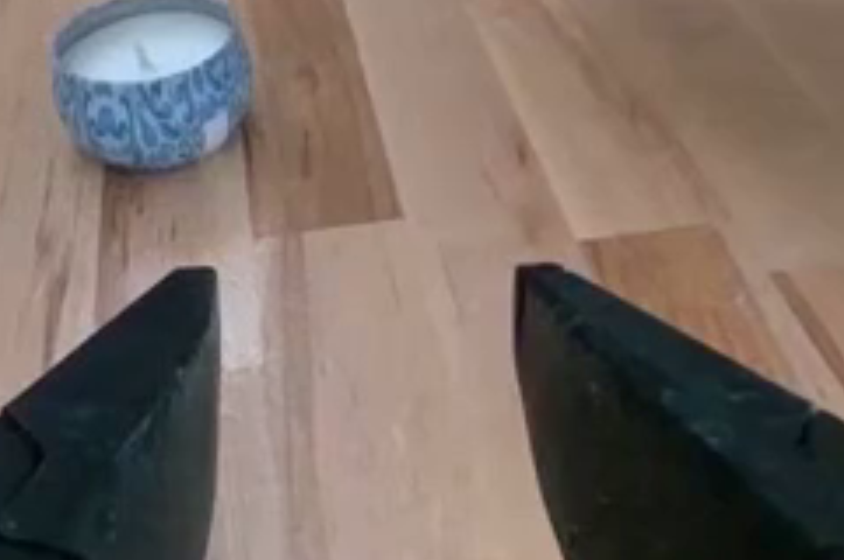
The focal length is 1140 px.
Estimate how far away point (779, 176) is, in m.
0.33
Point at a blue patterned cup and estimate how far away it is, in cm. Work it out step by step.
Pixel: (152, 50)
Edges: (54, 80), (246, 80)
Apparent size = 246 − 54 = 192 px
True size ≈ 5.9 cm
Distance from the camera = focal length × true size / apparent size = 1140 × 5.9 / 192 = 35.0 cm
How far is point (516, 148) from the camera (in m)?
0.35
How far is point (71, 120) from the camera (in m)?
0.35
